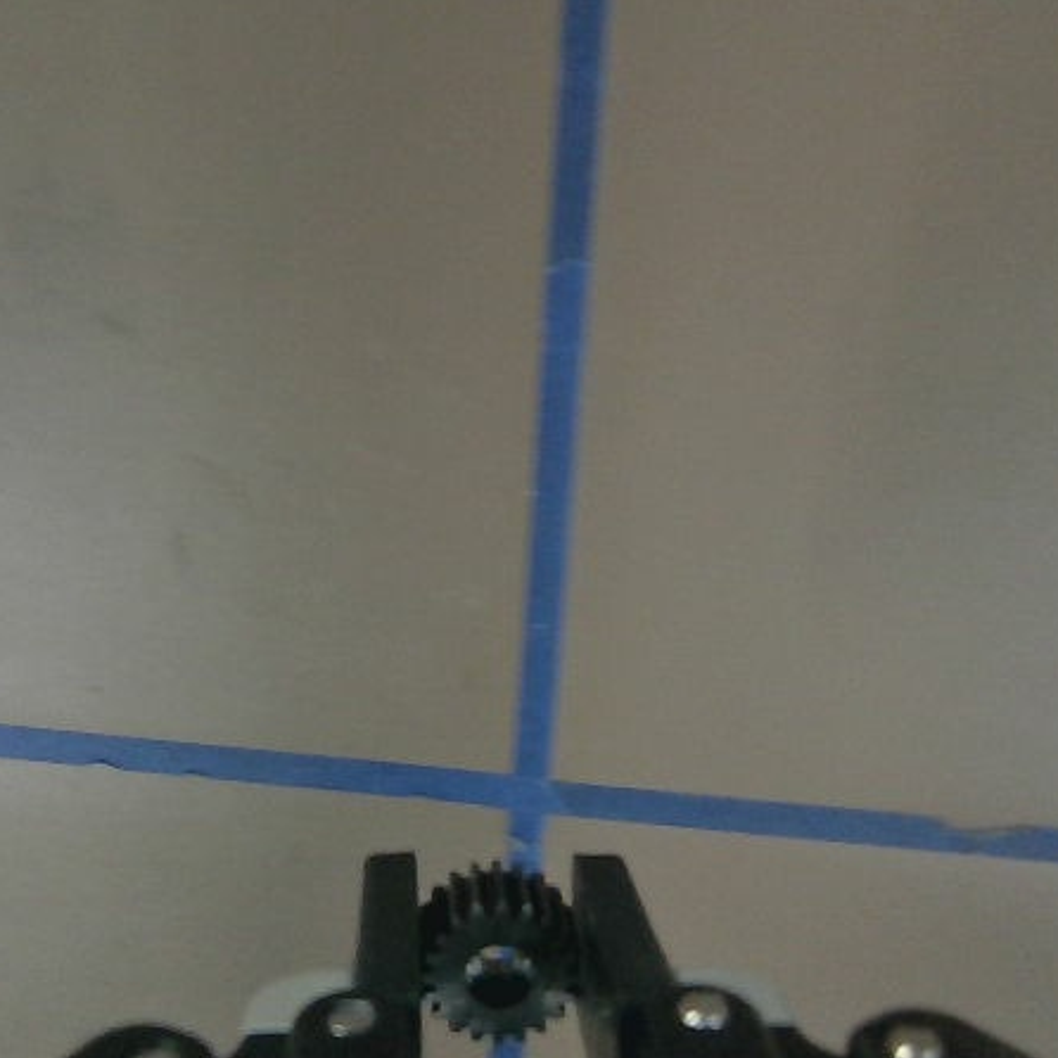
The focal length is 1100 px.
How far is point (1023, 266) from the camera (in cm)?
25.1
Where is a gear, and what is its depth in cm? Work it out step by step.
Pixel: (494, 931)
Opposite edges: (498, 864), (498, 1037)
Apparent size = 1037 - 864 = 173 px
Actual size ~ 2.2 cm
Distance from the camera = focal length * actual size / apparent size = 1100 * 2.2 / 173 = 14.0 cm
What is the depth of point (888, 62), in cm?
24.2
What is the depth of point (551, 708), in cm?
28.7
